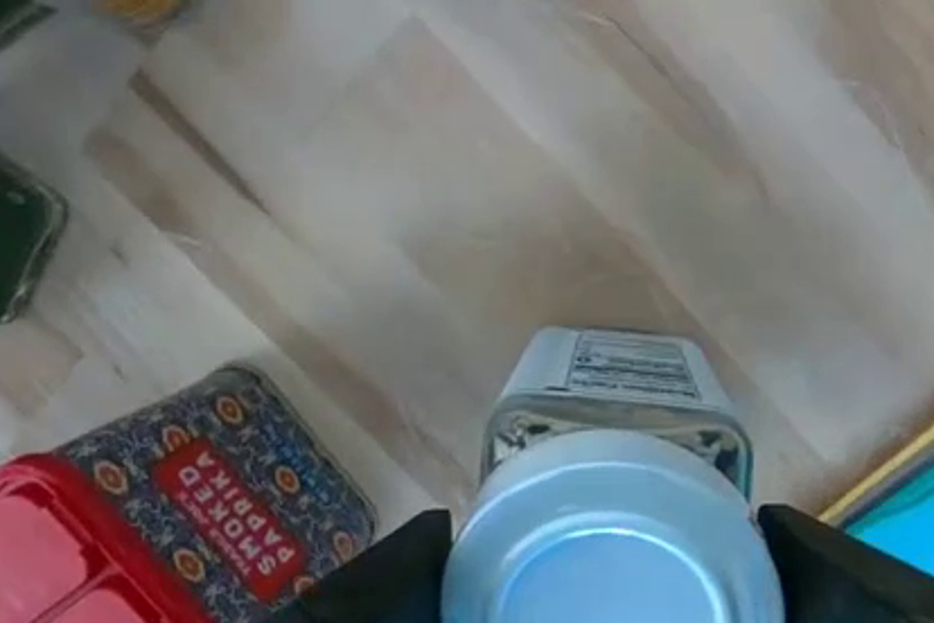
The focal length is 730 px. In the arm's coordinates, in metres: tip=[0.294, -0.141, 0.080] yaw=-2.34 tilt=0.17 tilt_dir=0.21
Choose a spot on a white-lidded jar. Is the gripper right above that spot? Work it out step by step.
White-lidded jar: at (612, 583)
Going straight down, the gripper lands at: (611, 540)
Gap right in the image ≈ 0.002 m
Gap up in the image ≈ 0.006 m (measured in the arm's xy plane; from this camera angle, the point appears below the landing spot)
Image right, in the arm's axes = (cos(yaw), sin(yaw)) = (cos(-2.34), sin(-2.34)) = (-0.696, -0.718)
Image up, in the arm's axes = (-sin(yaw), cos(yaw)) = (0.718, -0.696)
Move = gap right × image right + gap up × image up = 0.002 × (-0.696, -0.718) + 0.006 × (0.718, -0.696) = (0.003, -0.006) m
New position = tip + move = (0.294, -0.141) + (0.003, -0.006) = (0.297, -0.147) m
Length of the move = √(0.003² + (-0.006)²) = 0.007 m
Lined up (within 0.02 m)? 0.007 < 0.02, so yes
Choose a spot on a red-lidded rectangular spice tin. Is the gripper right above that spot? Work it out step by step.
Red-lidded rectangular spice tin: at (136, 540)
Going straight down, the gripper lands at: (611, 540)
Gap right in the image ≈ -0.088 m
Gap up in the image ≈ -0.010 m
Image right, in the arm's axes = (cos(yaw), sin(yaw)) = (cos(-2.34), sin(-2.34)) = (-0.696, -0.718)
Image up, in the arm's axes = (-sin(yaw), cos(yaw)) = (0.718, -0.696)
Move = gap right × image right + gap up × image up = -0.088 × (-0.696, -0.718) + (-0.010) × (0.718, -0.696) = (0.054, 0.070) m
New position = tip + move = (0.294, -0.141) + (0.054, 0.070) = (0.348, -0.071) m
Length of the move = √(0.054² + 0.070²) = 0.088 m
Lined up (within 0.02 m)? 0.088 ≥ 0.02, so no
